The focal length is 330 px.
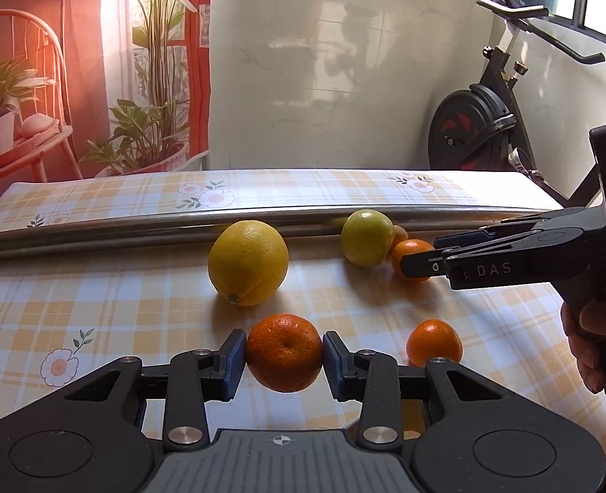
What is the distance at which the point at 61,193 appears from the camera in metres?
0.33

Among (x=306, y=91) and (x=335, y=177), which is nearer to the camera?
(x=335, y=177)

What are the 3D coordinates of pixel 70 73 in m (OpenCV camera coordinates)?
(-0.536, -0.416, 0.556)

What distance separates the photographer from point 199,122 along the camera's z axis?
101.8cm

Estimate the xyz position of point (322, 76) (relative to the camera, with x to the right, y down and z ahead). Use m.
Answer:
(0.088, -0.701, 1.246)

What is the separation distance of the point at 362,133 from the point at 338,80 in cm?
27.8

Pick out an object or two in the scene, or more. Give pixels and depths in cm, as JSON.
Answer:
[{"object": "checked counter", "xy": [67, 305], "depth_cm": 20.8}, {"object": "big lemon", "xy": [248, 262], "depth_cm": 21.0}, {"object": "mandarin", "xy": [284, 352], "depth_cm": 13.2}]

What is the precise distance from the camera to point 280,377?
0.13 metres

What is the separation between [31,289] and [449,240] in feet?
1.20

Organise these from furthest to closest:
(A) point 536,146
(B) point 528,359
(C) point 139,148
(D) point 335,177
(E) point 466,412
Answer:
1. (A) point 536,146
2. (C) point 139,148
3. (D) point 335,177
4. (B) point 528,359
5. (E) point 466,412

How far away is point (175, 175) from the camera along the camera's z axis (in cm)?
38.6

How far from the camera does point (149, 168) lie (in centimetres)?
91.0

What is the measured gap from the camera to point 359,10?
3.547 ft

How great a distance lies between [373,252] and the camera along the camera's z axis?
0.26 meters

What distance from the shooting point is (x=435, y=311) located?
25.4cm

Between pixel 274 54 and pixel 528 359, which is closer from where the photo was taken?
pixel 528 359

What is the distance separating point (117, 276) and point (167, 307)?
5.8cm

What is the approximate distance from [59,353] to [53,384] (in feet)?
0.08
